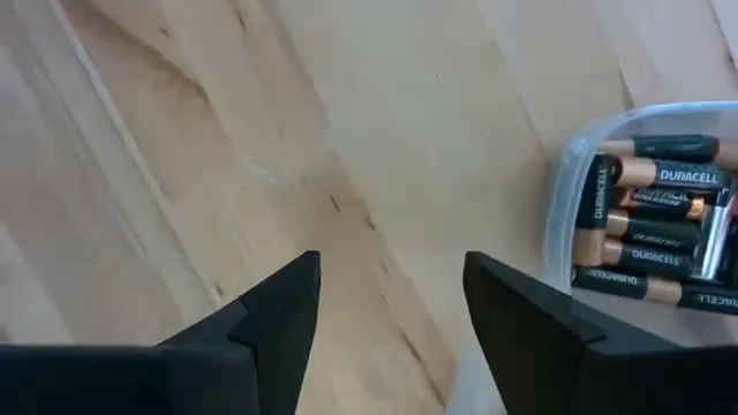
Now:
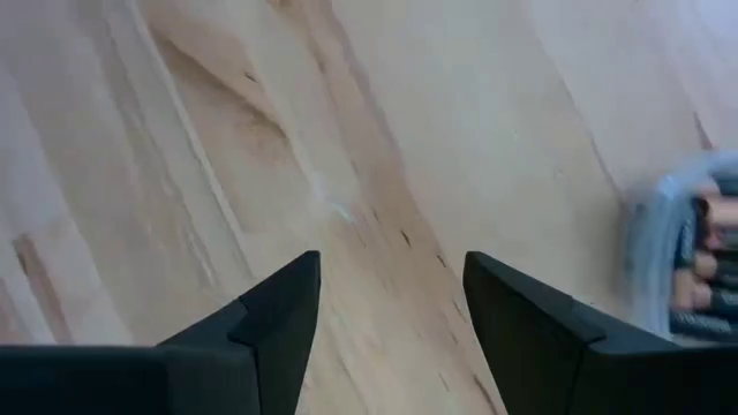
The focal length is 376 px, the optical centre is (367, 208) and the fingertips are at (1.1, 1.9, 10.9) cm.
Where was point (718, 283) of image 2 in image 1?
[629, 239]
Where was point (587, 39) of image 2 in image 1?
out of view
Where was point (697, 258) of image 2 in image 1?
[609, 216]
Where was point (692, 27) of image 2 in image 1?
out of view
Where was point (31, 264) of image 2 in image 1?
out of view
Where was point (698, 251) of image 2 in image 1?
[611, 209]
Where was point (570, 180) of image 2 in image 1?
[497, 139]
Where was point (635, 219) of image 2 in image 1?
[558, 178]
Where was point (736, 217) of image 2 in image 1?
[646, 176]
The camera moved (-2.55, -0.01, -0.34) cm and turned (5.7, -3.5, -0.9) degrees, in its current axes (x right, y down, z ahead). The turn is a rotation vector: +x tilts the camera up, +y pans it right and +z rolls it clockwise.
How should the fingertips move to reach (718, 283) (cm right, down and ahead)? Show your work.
Match in image 1: (629, 239)
Lens distortion: small
With the camera's turn undone = (629, 239) rotated by (-5.7, 3.5, 0.9) degrees = (668, 284)
Parallax in x = 668 - 718 = -50 px
Pixels from centre = 668 - 367 = 301 px
Depth = (focal length · move right - pixels from centre · move ahead) / parallax = (376 · (-2.55) - 301 · (-0.34)) / (-50) = (-958.8 - (-102.34)) / (-50) = -856.46 / (-50) = 17.1 cm
Right of the camera ≈ 16.2 cm
Down from the camera ≈ 3.4 cm
From the fingertips = (right, down, depth) - fingertips = (16.2, 3.4, 17.1) - (1.1, 1.9, 10.9) = (15.1, 1.5, 6.2) cm
Between the fingers? no
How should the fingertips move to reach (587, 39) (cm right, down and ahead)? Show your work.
Match in image 1: out of view, so can't triangulate
Depth ≈ 18.0 cm
Right of the camera ≈ 10.7 cm
Down from the camera ≈ -8.2 cm
From the fingertips = (right, down, depth) - fingertips = (10.7, -8.2, 18.0) - (1.1, 1.9, 10.9) = (9.6, -10.1, 7.1) cm
Between the fingers? no
